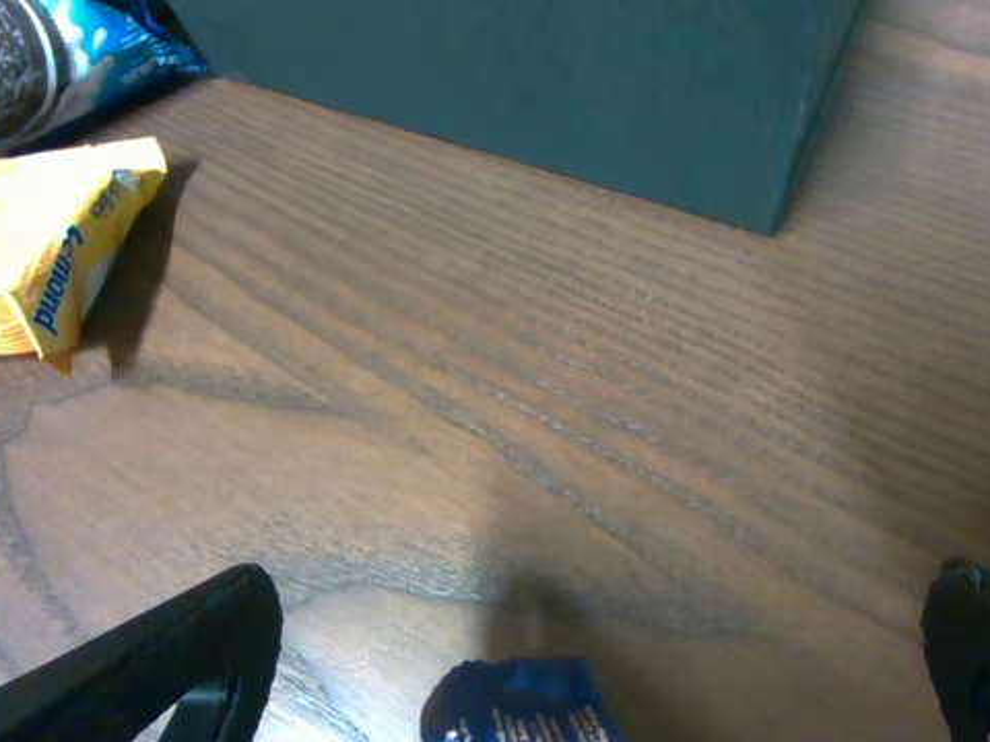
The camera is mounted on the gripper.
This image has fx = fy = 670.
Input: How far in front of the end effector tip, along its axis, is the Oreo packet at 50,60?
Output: 0.149 m
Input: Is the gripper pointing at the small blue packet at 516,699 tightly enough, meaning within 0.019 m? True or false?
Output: false
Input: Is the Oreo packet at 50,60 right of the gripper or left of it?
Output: left
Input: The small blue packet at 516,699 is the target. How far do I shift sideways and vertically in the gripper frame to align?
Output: 0.014 m to the left, 0.031 m down
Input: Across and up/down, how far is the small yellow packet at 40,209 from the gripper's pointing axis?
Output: 0.148 m to the left, 0.037 m up
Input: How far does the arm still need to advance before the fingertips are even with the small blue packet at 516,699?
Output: 0.011 m
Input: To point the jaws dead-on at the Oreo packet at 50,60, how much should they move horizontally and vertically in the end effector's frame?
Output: 0.167 m to the left, 0.073 m up
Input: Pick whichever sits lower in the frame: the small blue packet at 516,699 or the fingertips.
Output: the small blue packet at 516,699
